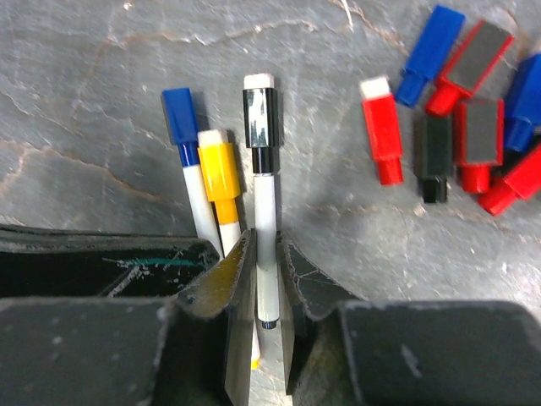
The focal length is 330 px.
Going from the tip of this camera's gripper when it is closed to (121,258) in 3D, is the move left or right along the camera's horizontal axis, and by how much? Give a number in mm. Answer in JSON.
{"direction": "left", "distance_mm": 51}

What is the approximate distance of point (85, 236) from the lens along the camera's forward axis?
0.122 meters

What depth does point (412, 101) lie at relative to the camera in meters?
0.124

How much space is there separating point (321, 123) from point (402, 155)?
36 millimetres

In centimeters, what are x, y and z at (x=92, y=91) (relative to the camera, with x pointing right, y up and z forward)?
(-8.7, 5.5, 16.0)

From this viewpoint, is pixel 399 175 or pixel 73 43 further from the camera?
pixel 73 43

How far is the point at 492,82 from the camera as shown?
0.126m

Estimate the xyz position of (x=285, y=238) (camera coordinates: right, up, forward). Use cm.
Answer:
(0.6, -1.4, 13.3)

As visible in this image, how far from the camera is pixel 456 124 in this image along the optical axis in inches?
4.84

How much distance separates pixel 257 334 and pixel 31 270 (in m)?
0.101

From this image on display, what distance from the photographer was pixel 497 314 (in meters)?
0.034

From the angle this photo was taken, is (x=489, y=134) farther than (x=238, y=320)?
Yes

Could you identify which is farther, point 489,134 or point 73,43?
point 73,43

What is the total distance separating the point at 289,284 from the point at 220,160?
7.0 cm

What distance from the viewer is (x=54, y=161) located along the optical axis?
17.1cm

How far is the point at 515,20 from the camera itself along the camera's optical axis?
12.1 centimetres

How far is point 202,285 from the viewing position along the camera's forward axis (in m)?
0.086

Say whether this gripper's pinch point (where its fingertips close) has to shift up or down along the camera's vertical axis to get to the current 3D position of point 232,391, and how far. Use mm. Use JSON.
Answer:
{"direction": "down", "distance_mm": 25}

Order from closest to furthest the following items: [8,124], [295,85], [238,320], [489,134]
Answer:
1. [238,320]
2. [489,134]
3. [295,85]
4. [8,124]

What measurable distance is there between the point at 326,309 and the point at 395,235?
0.279ft

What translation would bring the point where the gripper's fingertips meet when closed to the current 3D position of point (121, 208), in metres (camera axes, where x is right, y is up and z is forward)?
(-0.074, 0.015, 0.017)

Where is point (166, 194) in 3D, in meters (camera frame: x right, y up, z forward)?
(-0.050, 0.005, 0.161)

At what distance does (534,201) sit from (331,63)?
9.8 centimetres

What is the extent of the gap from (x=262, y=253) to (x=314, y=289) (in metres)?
0.066

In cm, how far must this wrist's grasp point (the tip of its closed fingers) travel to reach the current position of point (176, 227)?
4.7

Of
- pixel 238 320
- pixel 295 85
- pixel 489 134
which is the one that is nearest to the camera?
pixel 238 320

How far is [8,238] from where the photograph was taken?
9.5 cm
